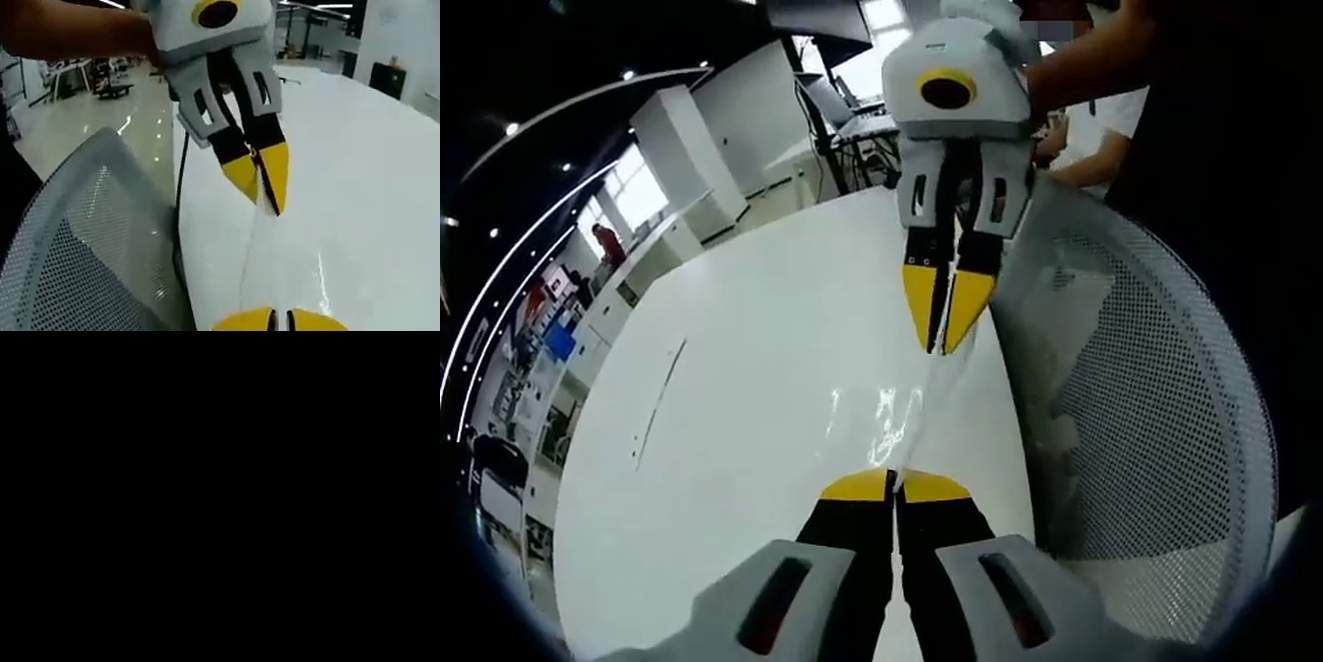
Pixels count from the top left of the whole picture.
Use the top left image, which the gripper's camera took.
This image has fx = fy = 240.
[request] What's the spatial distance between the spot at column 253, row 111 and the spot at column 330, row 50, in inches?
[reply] 211.2 inches.
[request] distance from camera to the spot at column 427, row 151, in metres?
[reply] 0.535 metres.
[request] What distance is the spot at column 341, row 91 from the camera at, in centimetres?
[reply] 105.9 centimetres.
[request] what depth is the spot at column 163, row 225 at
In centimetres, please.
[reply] 33.7 centimetres.
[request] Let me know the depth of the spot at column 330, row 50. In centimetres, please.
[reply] 437.4 centimetres.
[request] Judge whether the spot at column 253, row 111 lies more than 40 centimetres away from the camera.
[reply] No.
